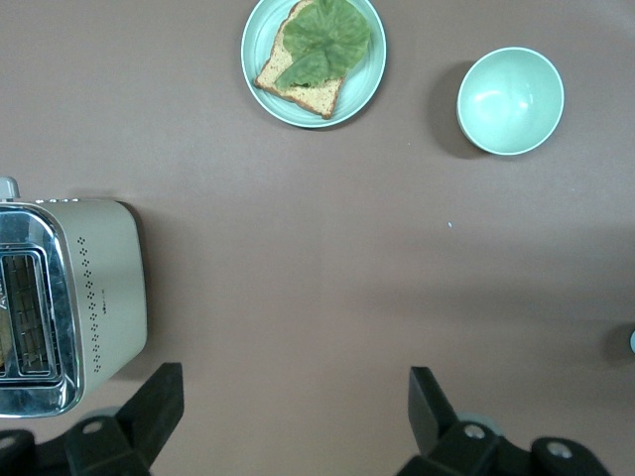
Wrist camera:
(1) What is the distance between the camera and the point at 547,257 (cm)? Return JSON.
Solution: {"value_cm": 56.3}
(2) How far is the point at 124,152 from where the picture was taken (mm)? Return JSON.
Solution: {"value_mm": 571}
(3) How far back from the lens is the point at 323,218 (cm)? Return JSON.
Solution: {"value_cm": 57.1}
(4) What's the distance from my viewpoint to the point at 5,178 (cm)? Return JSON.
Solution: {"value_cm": 46.0}
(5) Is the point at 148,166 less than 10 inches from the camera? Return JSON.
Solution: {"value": false}
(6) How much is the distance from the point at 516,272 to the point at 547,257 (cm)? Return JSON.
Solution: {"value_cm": 4.9}
